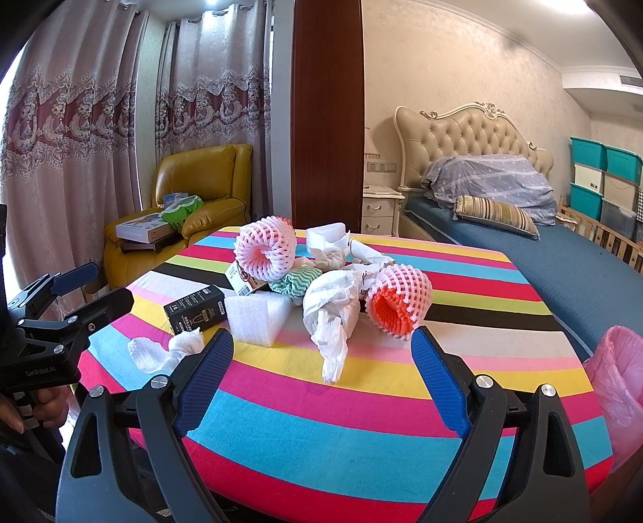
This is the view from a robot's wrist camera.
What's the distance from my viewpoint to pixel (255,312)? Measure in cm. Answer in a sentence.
From the viewpoint of this photo, pixel (255,312) is 26.9 cm away.
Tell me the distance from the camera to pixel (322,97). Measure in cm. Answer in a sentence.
The image puts pixel (322,97) at a depth of 73.1 cm.
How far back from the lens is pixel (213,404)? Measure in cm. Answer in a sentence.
The depth at pixel (213,404) is 19.3 cm.
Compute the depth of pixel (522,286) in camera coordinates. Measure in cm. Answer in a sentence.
Pixel (522,286) appears at a camera distance of 36.7 cm.
